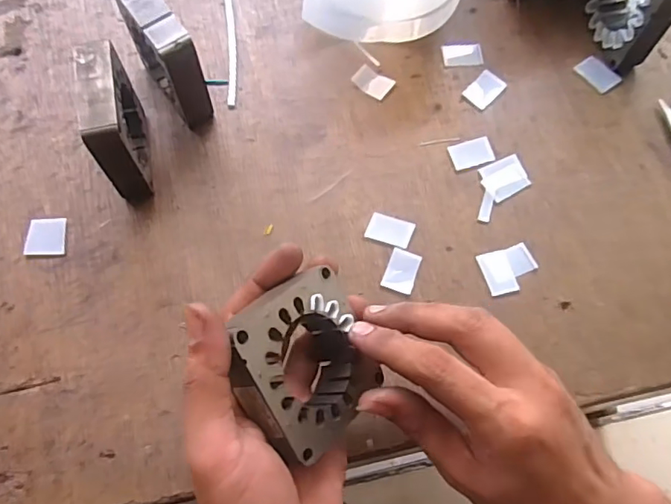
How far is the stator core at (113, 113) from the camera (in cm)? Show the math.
Edge pixels: (105, 41), (132, 206)
Physical span ≈ 11.1 cm
Span in the image = √((132 - 105)² + (206 - 41)²) = 167 px
Focal length ≈ 540 px
Depth = focal length × physical span / span in the image = 540 × 11.1 / 167 = 35.9 cm
